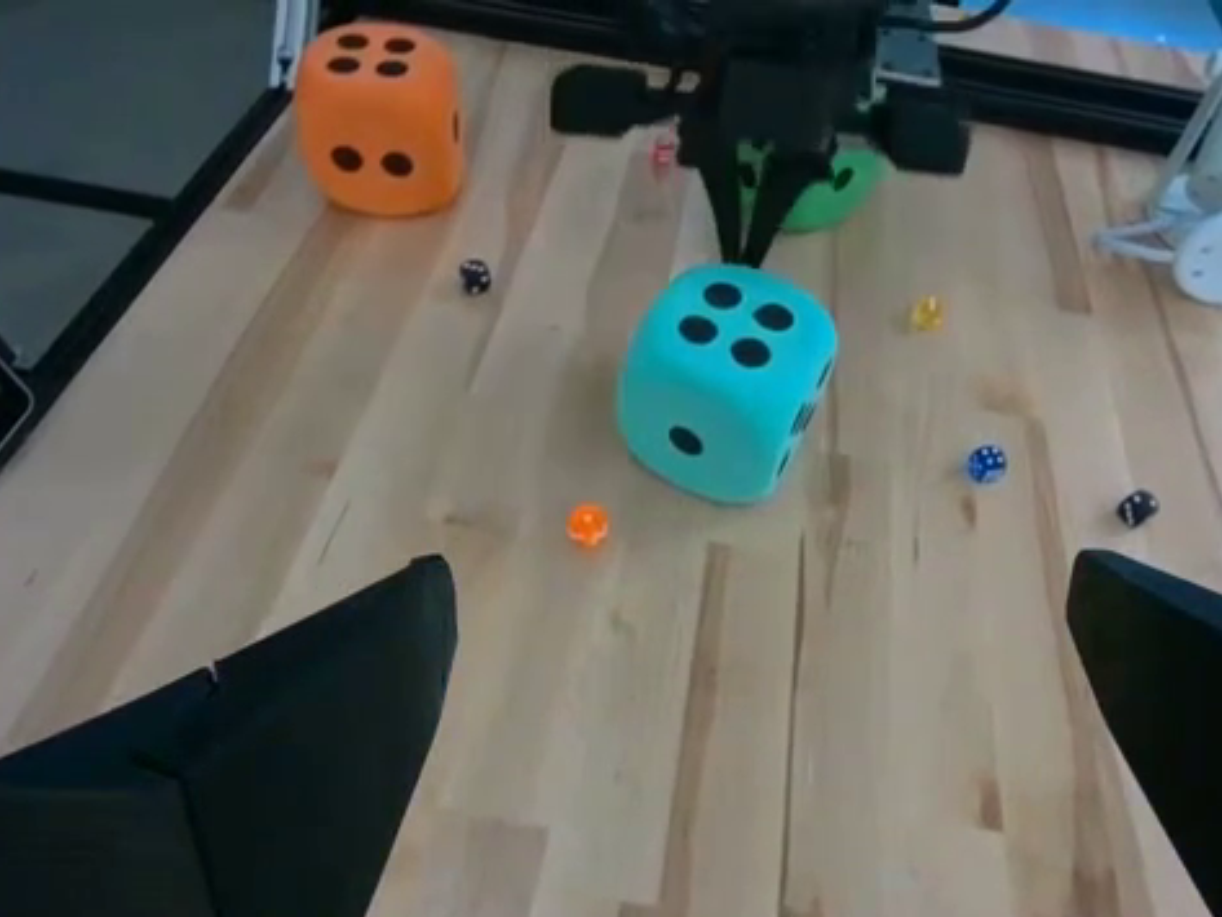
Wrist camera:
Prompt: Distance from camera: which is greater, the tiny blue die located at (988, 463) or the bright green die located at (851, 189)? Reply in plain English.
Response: I'd go with the bright green die.

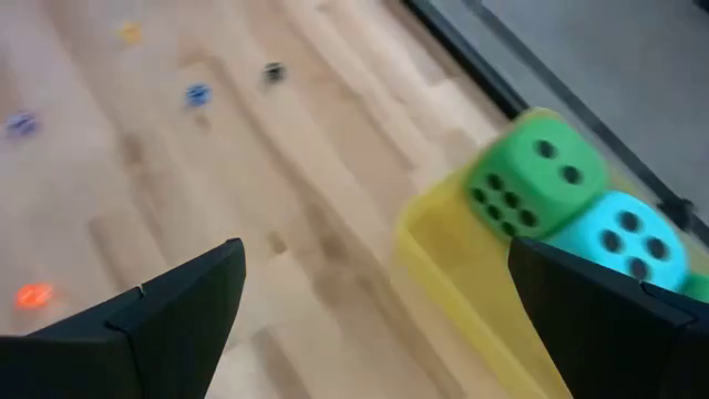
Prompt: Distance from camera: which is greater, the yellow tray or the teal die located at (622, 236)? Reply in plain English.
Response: I'd go with the yellow tray.

